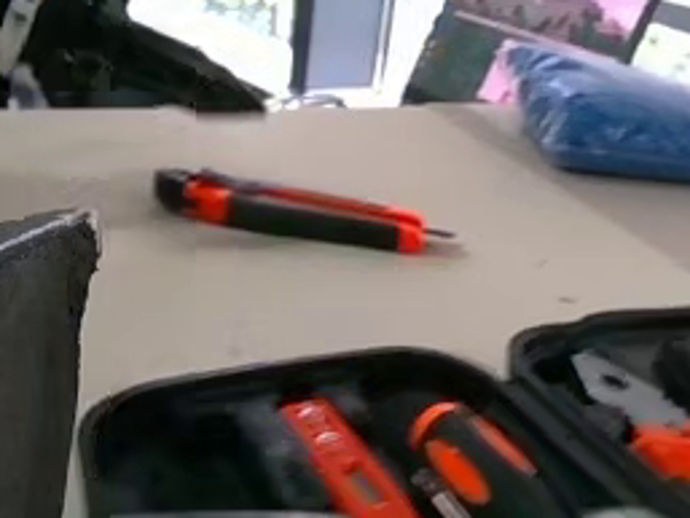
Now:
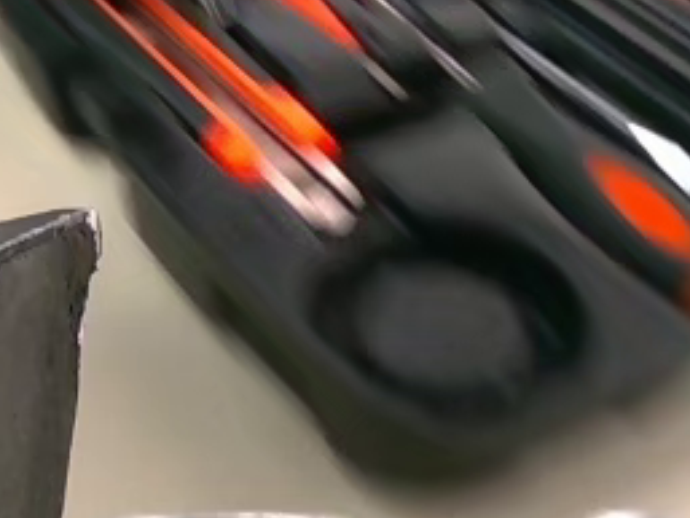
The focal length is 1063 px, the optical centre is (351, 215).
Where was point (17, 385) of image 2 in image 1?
on the gripper
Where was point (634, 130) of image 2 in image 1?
out of view
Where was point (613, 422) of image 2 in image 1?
out of view
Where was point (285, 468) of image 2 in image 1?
out of view
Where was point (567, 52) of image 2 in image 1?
out of view
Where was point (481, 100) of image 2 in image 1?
out of view
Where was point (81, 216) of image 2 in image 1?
on the gripper
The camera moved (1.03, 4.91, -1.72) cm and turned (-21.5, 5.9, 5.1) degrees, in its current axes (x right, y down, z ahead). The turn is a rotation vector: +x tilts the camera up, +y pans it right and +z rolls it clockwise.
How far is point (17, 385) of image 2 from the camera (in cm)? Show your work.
Match in image 1: it moves with the camera, so can't triangulate
Estimated depth ~ 7.8 cm
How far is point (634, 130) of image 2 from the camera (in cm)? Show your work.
Match in image 1: out of view, so can't triangulate
Estimated depth ~ 27.5 cm
